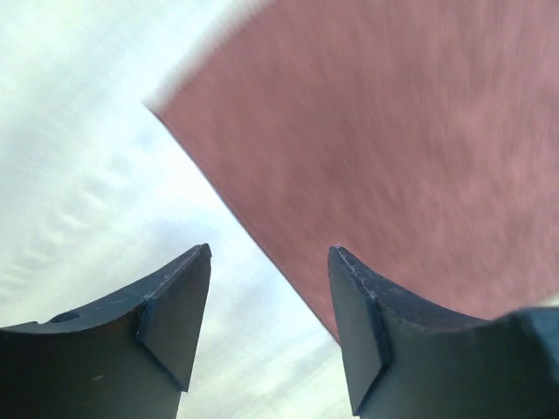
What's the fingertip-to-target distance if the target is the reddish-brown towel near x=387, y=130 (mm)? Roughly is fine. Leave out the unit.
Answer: 138
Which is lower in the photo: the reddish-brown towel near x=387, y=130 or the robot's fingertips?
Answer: the robot's fingertips
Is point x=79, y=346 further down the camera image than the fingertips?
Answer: yes
